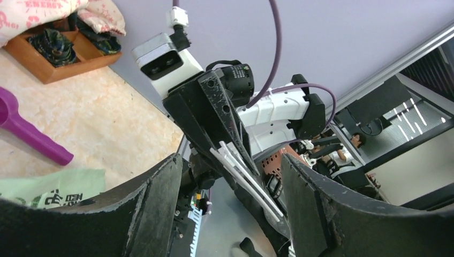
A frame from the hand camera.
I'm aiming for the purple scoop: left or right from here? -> Left
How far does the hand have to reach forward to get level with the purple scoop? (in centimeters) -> 16.5 cm
